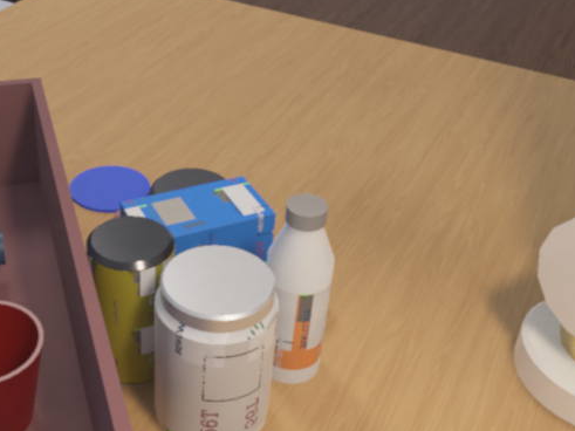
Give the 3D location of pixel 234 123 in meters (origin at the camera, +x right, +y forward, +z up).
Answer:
(-0.064, 1.035, 0.111)

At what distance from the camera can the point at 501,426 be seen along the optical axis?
2.228 feet

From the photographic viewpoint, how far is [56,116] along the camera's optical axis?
1.01 meters

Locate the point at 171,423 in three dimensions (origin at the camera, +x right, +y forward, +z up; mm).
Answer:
(-84, 621, -151)

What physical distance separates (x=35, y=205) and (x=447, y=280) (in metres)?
0.41

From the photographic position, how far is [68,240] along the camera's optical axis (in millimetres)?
630

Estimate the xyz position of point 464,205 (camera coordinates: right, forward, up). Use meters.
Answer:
(0.185, 0.929, 0.011)

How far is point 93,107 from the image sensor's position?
1040 millimetres

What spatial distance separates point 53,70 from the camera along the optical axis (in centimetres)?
111.3

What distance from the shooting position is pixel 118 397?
504 millimetres

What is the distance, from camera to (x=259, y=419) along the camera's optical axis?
2.075 feet

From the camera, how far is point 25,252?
2.595ft

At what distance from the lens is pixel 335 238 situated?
860 millimetres
